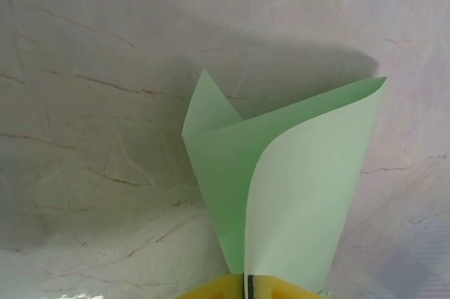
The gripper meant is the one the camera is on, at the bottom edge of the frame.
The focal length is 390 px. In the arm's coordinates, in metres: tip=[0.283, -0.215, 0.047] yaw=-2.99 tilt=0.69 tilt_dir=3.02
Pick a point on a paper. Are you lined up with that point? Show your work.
Paper: at (278, 171)
Where the gripper would land if lowered straight down: (182, 224)
Gap right in the picture ≈ 0.026 m
Gap up in the picture ≈ 0.013 m
Picture right, in the arm's axes = (cos(yaw), sin(yaw)) = (cos(-2.99), sin(-2.99)) = (-0.989, -0.151)
Picture up, in the arm's axes = (-sin(yaw), cos(yaw)) = (0.151, -0.989)
Move = gap right × picture right + gap up × picture up = 0.026 × (-0.989, -0.151) + 0.013 × (0.151, -0.989) = (-0.024, -0.017) m
Goal = tip + move = (0.283, -0.215) + (-0.024, -0.017) = (0.259, -0.232) m
Distance to move = √((-0.024)² + (-0.017)²) = 0.029 m
Lined up (within 0.02 m)? 0.029 ≥ 0.02, so no
